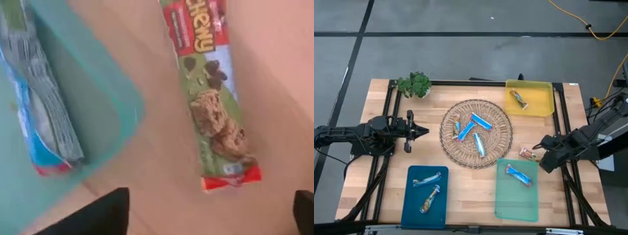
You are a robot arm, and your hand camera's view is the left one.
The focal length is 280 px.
the red-and-green wrapped bar at pixel 212,96 depth along approach from the fingertips:
73 mm.
